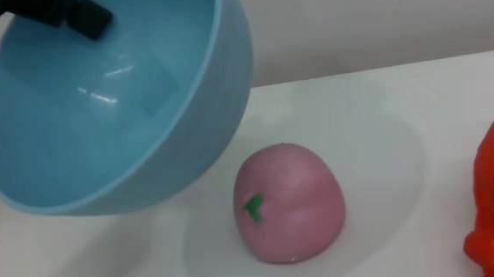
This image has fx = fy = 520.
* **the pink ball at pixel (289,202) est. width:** 59 millimeters
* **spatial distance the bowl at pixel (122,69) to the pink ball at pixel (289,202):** 140 millimeters
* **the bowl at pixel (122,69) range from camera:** 332 millimeters
